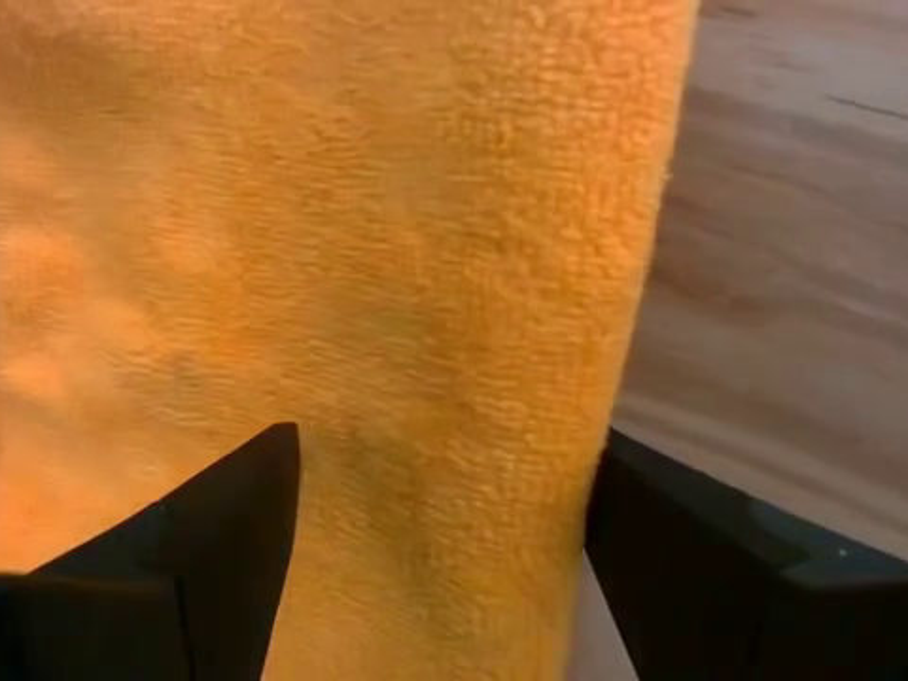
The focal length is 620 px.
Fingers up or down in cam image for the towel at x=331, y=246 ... Up.
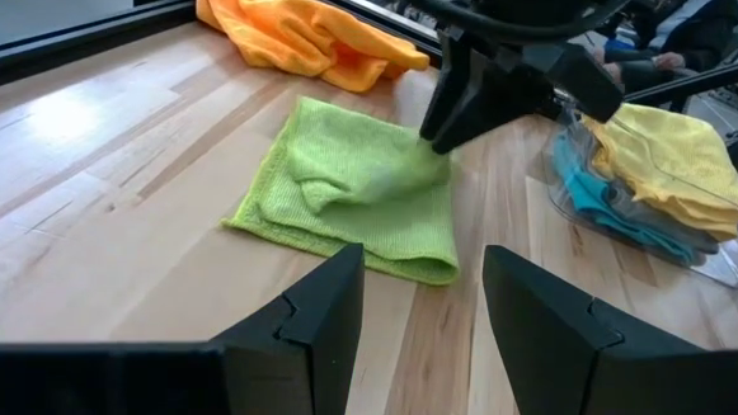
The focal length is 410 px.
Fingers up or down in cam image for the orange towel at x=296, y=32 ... Up.
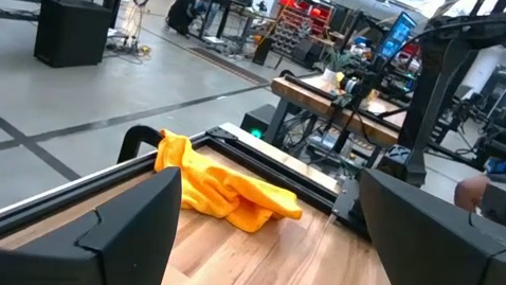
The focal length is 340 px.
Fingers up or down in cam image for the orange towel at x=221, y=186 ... Down.
